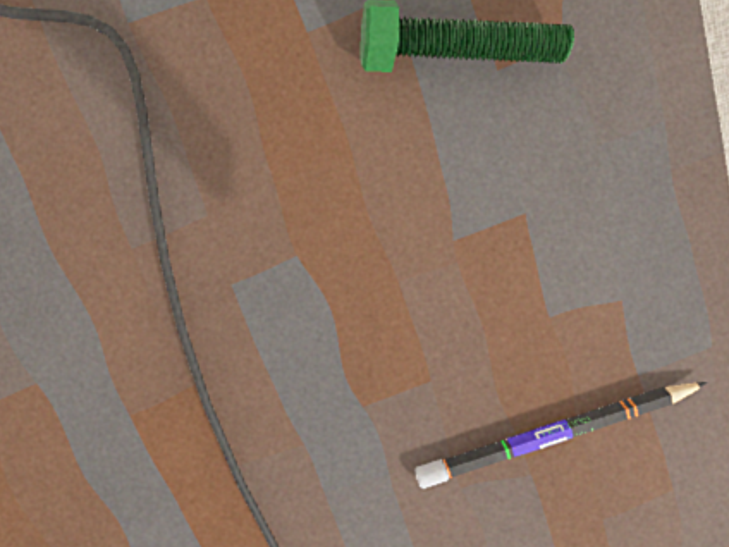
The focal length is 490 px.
Operator: distance camera the pencil at (552,434)
A) 107mm
B) 200mm
Robot: B
Operator: Can you tell how far the bolt at (456,38) is from the camera?
A) 375mm
B) 172mm
Robot: B
Operator: Looking at this photo, what's the depth of the surface at (533,76)?
A) 190mm
B) 119mm
Robot: A
Operator: Say the depth of the surface at (136,255).
A) 181mm
B) 293mm
Robot: A
Operator: Is it the case that the surface at (114,69) lies farther from the camera than the surface at (717,391)?
A) No
B) Yes
Robot: A
Operator: Camera distance of the surface at (483,401)?
A) 204mm
B) 142mm
C) 99mm
D) 293mm
Robot: A
Operator: Estimate depth: the surface at (566,155).
A) 114mm
B) 195mm
Robot: B
Operator: I want to know how far the surface at (47,468) is from the camera.
A) 358mm
B) 186mm
Robot: B
